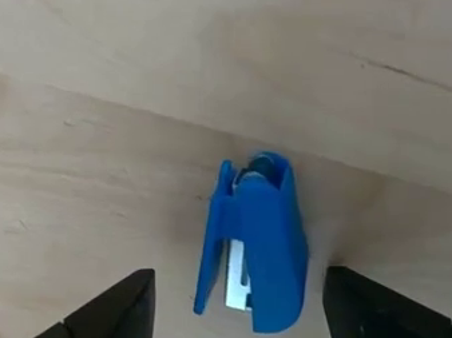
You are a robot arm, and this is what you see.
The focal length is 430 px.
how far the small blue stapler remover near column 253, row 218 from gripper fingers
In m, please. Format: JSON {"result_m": 0.03}
